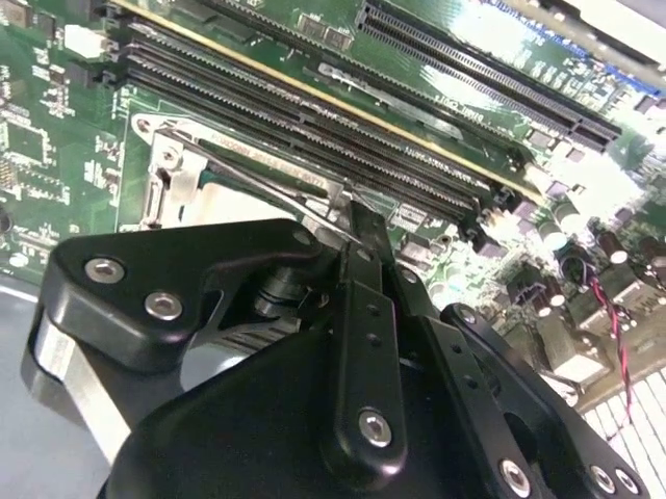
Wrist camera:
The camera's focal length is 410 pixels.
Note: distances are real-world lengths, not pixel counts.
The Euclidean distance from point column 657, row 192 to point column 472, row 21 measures 3.8 inches.
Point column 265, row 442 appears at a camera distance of 2.4 inches.
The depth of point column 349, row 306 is 3.5 inches.
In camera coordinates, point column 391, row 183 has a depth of 6.1 inches.
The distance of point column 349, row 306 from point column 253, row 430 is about 1.4 inches.
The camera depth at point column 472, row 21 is 4.8 inches.
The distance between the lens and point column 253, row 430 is 2.4 inches.
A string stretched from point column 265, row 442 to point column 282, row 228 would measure 2.4 inches.
